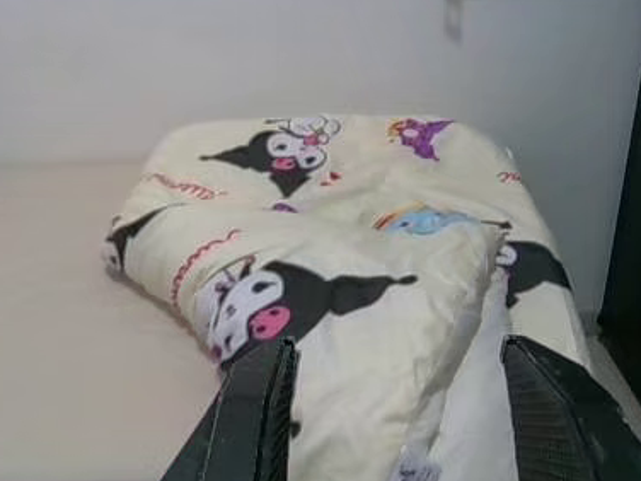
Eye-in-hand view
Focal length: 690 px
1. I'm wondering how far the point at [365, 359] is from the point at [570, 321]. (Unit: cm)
28.6 centimeters
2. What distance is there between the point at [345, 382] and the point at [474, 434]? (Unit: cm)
11.9 centimeters
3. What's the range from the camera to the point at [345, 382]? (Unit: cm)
59.4 centimeters
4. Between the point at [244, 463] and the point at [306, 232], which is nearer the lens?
The point at [244, 463]
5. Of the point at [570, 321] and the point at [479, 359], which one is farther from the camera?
The point at [570, 321]
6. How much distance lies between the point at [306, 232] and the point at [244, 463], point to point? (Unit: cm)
72.1 centimeters
